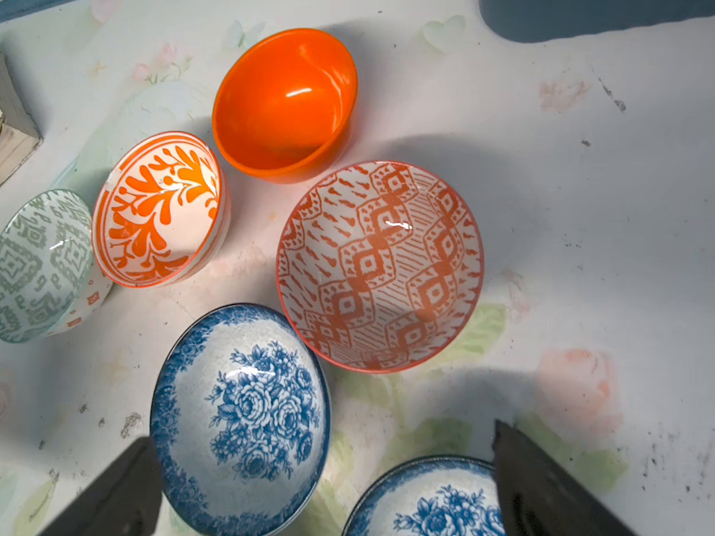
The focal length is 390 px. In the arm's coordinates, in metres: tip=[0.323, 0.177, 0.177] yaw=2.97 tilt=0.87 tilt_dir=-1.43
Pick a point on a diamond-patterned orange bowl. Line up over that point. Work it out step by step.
Diamond-patterned orange bowl: at (379, 247)
Where the gripper would land: (412, 408)
Offset right in the image ~ -0.014 m
Offset up in the image ~ 0.096 m
Image right, in the arm's axes = (cos(yaw), sin(yaw)) = (cos(2.97), sin(2.97)) = (-0.985, 0.171)
Image up, in the arm's axes = (-sin(yaw), cos(yaw)) = (-0.171, -0.985)
Move = offset right * image right + offset up * image up = -0.014 * (-0.985, 0.171) + 0.096 * (-0.171, -0.985) = (-0.003, -0.097) m
New position = tip + move = (0.323, 0.177) + (-0.003, -0.097) = (0.320, 0.080) m
Length of the move = sqrt((-0.003)**2 + (-0.097)**2) = 0.097 m
Lined up to begin with (within 0.02 m)? 0.097 >= 0.02, so no
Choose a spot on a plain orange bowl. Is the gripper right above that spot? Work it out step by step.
Plain orange bowl: at (284, 105)
Where the gripper would land: (412, 408)
Offset right in the image ~ -0.084 m
Offset up in the image ~ 0.212 m
Image right, in the arm's axes = (cos(yaw), sin(yaw)) = (cos(2.97), sin(2.97)) = (-0.985, 0.171)
Image up, in the arm's axes = (-sin(yaw), cos(yaw)) = (-0.171, -0.985)
Move = offset right * image right + offset up * image up = -0.084 * (-0.985, 0.171) + 0.212 * (-0.171, -0.985) = (0.046, -0.223) m
New position = tip + move = (0.323, 0.177) + (0.046, -0.223) = (0.369, -0.046) m
Length of the move = sqrt(0.046**2 + (-0.223)**2) = 0.228 m
Lined up (within 0.02 m)? 0.228 >= 0.02, so no
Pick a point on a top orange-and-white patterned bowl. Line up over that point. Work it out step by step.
Top orange-and-white patterned bowl: at (164, 208)
Where the gripper would land: (412, 408)
Offset right in the image ~ -0.191 m
Offset up in the image ~ 0.140 m
Image right, in the arm's axes = (cos(yaw), sin(yaw)) = (cos(2.97), sin(2.97)) = (-0.985, 0.171)
Image up, in the arm's axes = (-sin(yaw), cos(yaw)) = (-0.171, -0.985)
Move = offset right * image right + offset up * image up = -0.191 * (-0.985, 0.171) + 0.140 * (-0.171, -0.985) = (0.164, -0.171) m
New position = tip + move = (0.323, 0.177) + (0.164, -0.171) = (0.487, 0.006) m
Length of the move = sqrt(0.164**2 + (-0.171)**2) = 0.237 m
Lined up to begin with (within 0.02 m)? 0.237 >= 0.02, so no
